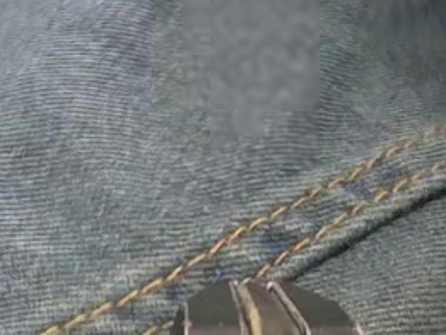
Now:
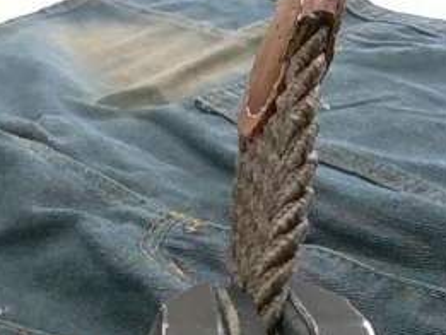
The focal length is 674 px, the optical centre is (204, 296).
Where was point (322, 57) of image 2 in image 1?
moved
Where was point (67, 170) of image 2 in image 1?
out of view
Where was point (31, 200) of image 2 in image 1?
out of view
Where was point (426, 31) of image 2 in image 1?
out of view
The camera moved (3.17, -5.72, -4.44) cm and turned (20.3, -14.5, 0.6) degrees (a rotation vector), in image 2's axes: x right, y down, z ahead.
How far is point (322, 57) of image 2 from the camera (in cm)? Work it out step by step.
In image 1: it moved, so can't triangulate
Depth by eye ≈ 8.8 cm
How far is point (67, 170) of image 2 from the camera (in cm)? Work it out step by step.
In image 1: out of view, so can't triangulate
Depth by eye ≈ 29.0 cm
